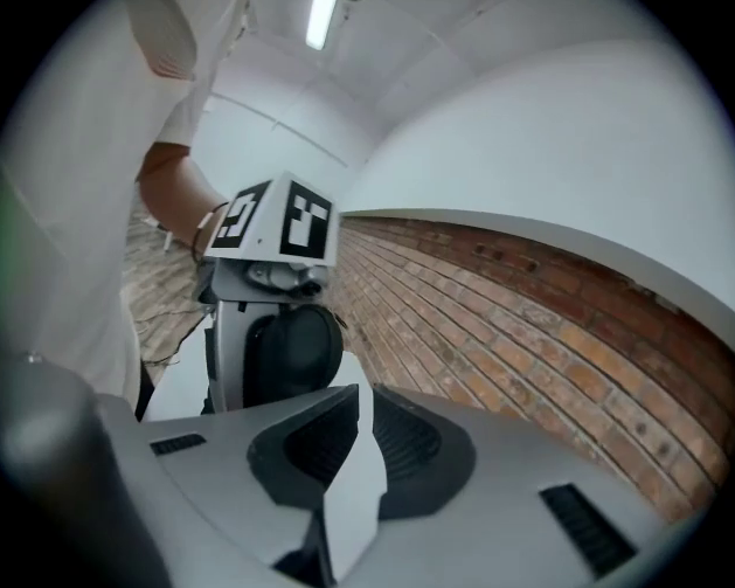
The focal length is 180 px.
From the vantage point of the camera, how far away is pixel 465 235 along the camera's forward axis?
24.76 inches

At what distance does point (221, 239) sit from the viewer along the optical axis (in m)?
0.116

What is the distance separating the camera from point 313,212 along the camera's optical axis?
5.34 inches

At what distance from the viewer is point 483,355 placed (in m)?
0.416

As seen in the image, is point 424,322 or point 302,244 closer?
point 302,244

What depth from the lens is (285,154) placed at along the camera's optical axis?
6.402 ft

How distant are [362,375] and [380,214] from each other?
3.460ft

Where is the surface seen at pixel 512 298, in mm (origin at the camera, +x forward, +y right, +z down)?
(410, 403, 11)

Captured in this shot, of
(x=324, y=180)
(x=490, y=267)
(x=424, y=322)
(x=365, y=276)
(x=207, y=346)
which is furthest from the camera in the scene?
(x=324, y=180)

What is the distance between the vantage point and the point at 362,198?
1554 millimetres

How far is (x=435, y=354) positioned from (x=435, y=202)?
1.868 ft

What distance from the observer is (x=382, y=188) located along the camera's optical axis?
1.211 metres

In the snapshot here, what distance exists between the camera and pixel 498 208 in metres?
0.391

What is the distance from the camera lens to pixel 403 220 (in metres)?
1.070

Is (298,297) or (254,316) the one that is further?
(298,297)

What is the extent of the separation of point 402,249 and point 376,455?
2.959 feet

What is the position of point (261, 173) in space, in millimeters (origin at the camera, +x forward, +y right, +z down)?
(1942, -1450, -1660)

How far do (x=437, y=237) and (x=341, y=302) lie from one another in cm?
79.3

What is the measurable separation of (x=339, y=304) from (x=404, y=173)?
1.010 m

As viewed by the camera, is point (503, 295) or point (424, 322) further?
point (424, 322)

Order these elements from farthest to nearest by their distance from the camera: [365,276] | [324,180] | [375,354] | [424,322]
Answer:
1. [324,180]
2. [365,276]
3. [375,354]
4. [424,322]

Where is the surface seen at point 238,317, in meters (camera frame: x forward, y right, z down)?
(0.117, -0.098, 0.017)

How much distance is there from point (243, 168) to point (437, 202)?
8.692ft
